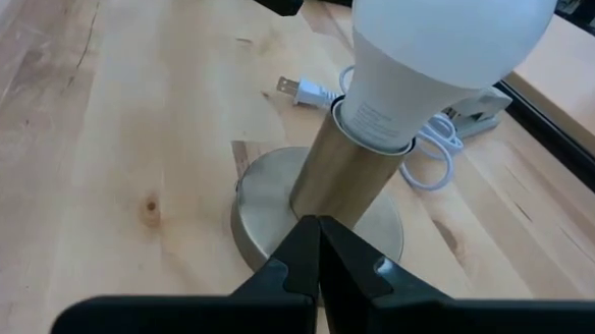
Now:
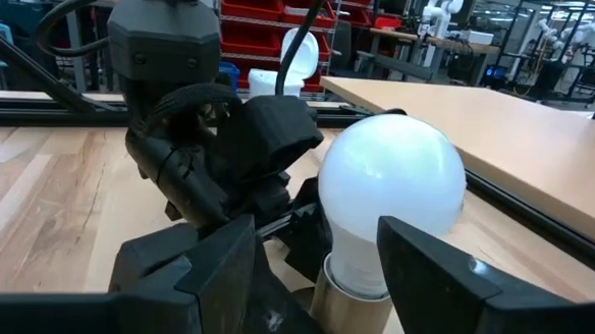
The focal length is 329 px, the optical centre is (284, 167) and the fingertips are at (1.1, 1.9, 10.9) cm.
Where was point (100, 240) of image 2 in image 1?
[98, 86]
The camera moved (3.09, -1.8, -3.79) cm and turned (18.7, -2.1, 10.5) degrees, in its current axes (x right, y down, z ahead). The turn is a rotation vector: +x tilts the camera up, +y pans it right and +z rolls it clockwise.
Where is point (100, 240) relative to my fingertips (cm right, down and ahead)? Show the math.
Match in image 1: (98, 86)
Lens distortion: small
Corrected for the turn = (98, 86) rotated by (-18.7, 2.1, -10.5) degrees = (114, 228)
Shift in x = 114 − 100 = 14 px
Pixels from centre = 114 − 284 = -170 px
Depth = (focal length × move right − pixels from centre × move ahead) ÷ shift = (329 × 3.09 − (-170) × (-3.79)) ÷ 14 = (1016.61 − 644.3) ÷ 14 = 372.31 ÷ 14 = 26.6 cm
Right of the camera ≈ -15.0 cm
Down from the camera ≈ 6.0 cm
From the fingertips = (right, down, depth) − fingertips = (-15.0, 6.0, 26.6) − (1.1, 1.9, 10.9) = (-16.1, 4.1, 15.7) cm
Is that point where the fingertips would close? no
